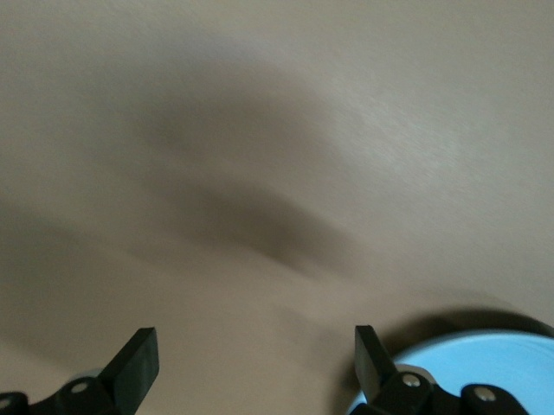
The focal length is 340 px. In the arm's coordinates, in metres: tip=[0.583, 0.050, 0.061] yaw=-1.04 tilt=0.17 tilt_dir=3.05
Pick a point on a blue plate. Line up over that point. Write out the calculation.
Blue plate: at (467, 373)
Going straight down, the gripper lands at: (271, 274)
Gap right in the image ≈ 0.133 m
Gap up in the image ≈ -0.065 m
Image right, in the arm's axes = (cos(yaw), sin(yaw)) = (cos(-1.04), sin(-1.04)) = (0.506, -0.862)
Image up, in the arm's axes = (-sin(yaw), cos(yaw)) = (0.862, 0.506)
Move = gap right · image right + gap up · image up = 0.133 · (0.506, -0.862) + (-0.065) · (0.862, 0.506) = (0.011, -0.148) m
Goal = tip + move = (0.583, 0.050) + (0.011, -0.148) = (0.594, -0.098) m
Distance to move = √(0.011² + (-0.148)²) = 0.148 m
Lined up before moving (within 0.02 m)? 0.148 ≥ 0.02, so no
